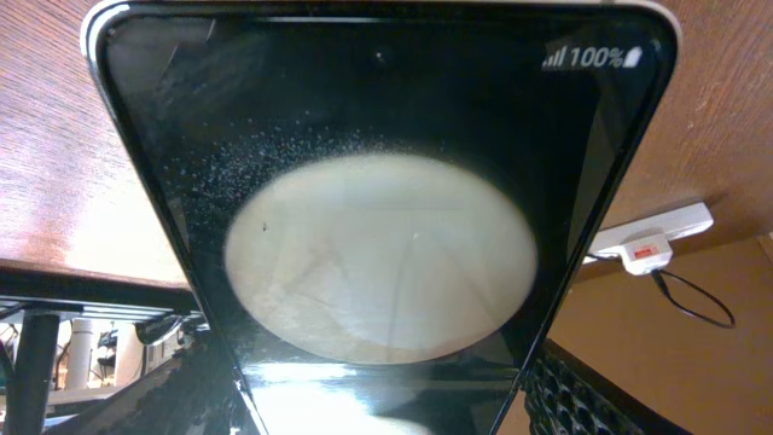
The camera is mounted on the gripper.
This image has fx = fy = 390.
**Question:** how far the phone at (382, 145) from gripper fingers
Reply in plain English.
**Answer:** Straight-line range from the fingertips to the phone at (382, 145): 2 inches.

